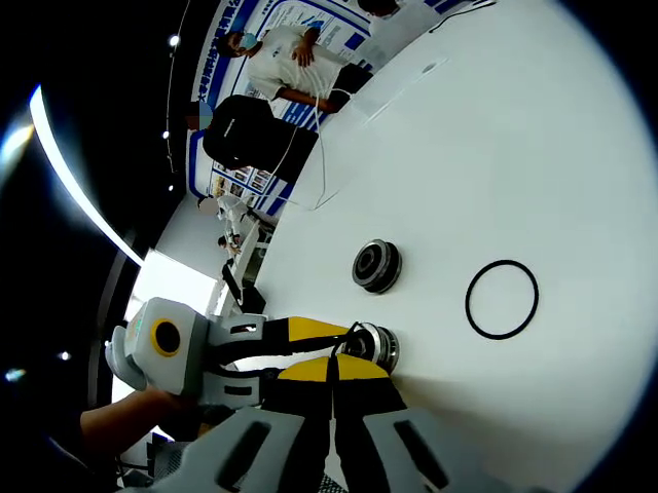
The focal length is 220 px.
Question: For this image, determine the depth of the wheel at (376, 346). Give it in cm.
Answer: 12.6 centimeters from the camera.

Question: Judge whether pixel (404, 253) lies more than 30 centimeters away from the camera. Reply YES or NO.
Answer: NO

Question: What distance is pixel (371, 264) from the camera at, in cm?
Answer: About 16.5 centimeters from the camera.

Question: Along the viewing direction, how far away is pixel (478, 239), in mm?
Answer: It's 113 millimeters away.

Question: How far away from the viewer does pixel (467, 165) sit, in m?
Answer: 0.141 meters.

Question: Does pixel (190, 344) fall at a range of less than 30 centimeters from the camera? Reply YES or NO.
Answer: YES

